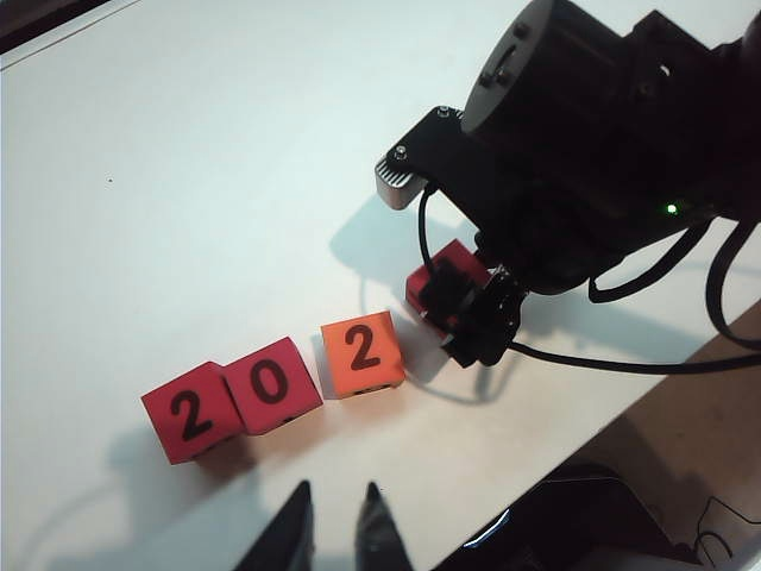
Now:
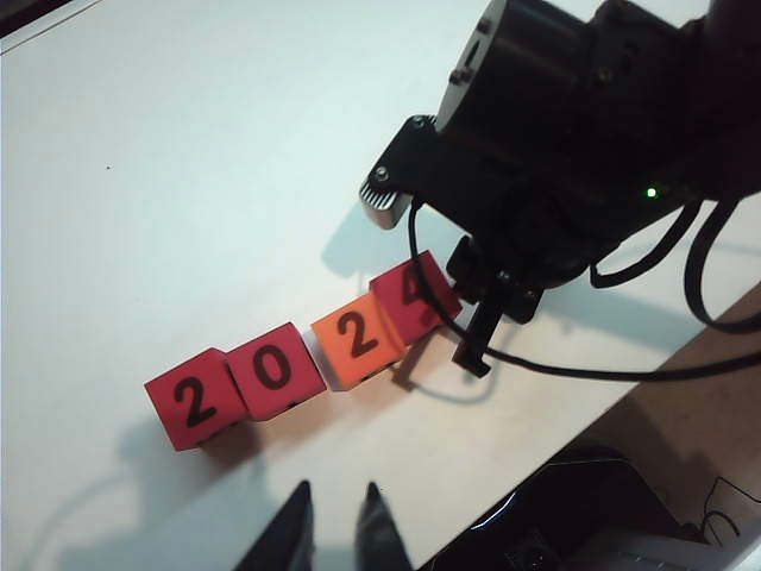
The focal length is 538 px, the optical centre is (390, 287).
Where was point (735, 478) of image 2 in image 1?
[728, 498]
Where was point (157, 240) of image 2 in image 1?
[157, 251]
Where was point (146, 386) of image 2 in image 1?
[143, 398]
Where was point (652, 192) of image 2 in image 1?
moved
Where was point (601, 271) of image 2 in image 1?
[598, 286]
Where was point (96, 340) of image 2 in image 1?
[93, 350]
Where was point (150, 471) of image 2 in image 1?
[143, 483]
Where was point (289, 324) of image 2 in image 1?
[288, 338]
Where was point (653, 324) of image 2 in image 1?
[650, 344]
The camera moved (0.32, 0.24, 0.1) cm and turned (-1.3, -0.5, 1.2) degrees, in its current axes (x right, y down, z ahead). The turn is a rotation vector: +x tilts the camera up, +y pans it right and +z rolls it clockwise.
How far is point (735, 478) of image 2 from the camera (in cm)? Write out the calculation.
In image 1: (728, 498)
Lens distortion: small
Corrected for the turn = (728, 498) rotated by (1.3, 0.5, -1.2) degrees = (736, 478)
Disparity in x = 736 - 735 = 1 px, too small to triangulate
Estimated depth ≈ 113.7 cm
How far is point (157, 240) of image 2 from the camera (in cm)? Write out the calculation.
In image 1: (157, 251)
Lens distortion: small
Corrected for the turn = (157, 251) rotated by (1.3, 0.5, -1.2) degrees = (161, 244)
Disparity in x = 161 - 157 = 4 px, too small to triangulate
Estimated depth ≈ 44.4 cm
